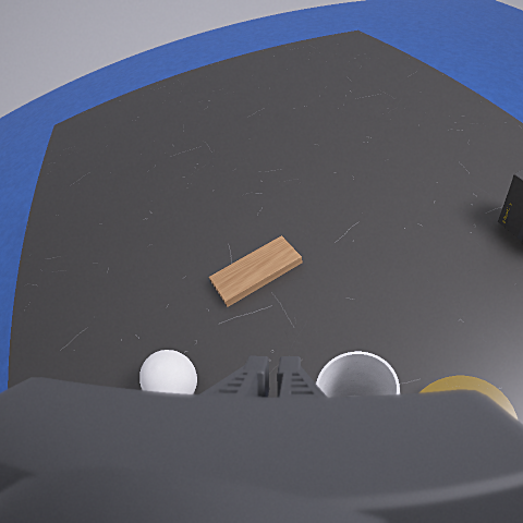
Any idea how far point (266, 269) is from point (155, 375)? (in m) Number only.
0.18
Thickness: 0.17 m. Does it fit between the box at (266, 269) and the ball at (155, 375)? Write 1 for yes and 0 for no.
0
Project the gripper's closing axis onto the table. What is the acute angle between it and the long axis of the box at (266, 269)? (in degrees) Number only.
34
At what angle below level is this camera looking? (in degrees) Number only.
49
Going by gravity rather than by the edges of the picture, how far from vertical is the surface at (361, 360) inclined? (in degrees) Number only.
1
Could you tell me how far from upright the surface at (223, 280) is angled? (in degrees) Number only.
90
